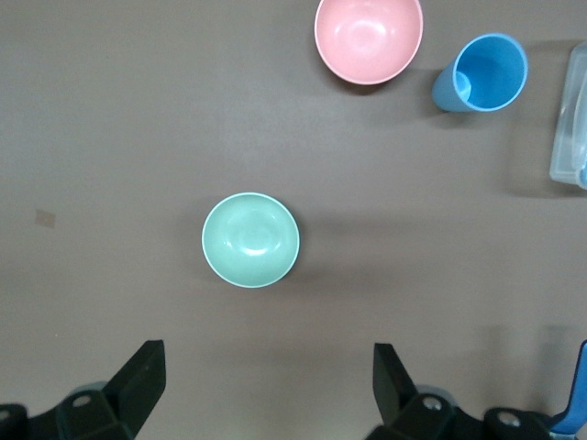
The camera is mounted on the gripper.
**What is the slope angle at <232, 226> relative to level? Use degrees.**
27°.

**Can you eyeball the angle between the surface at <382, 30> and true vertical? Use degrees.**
70°.

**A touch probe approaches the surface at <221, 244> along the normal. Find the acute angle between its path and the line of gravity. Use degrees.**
41°.

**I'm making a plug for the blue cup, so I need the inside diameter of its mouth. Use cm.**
7.4 cm.

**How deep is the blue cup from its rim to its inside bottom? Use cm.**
10.2 cm.

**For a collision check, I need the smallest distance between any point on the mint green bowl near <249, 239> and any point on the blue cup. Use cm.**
25.1 cm.

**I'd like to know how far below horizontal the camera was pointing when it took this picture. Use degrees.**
81°.

